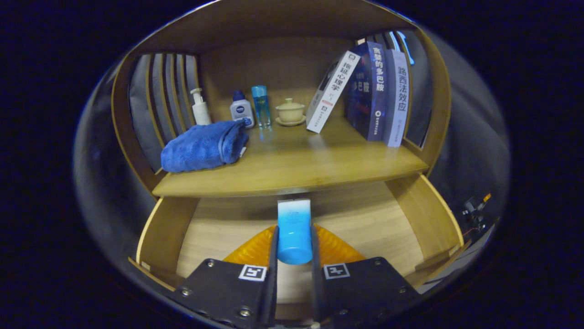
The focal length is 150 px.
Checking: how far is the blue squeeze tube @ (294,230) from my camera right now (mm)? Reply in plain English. The depth is 129mm.
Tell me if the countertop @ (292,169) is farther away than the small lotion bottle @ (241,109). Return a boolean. False
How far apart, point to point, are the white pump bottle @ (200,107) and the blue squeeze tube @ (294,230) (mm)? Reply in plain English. I get 432mm.
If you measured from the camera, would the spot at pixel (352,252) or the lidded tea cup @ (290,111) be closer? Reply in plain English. The spot at pixel (352,252) is in front.
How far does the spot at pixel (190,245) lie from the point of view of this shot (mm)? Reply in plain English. Its depth is about 220mm.
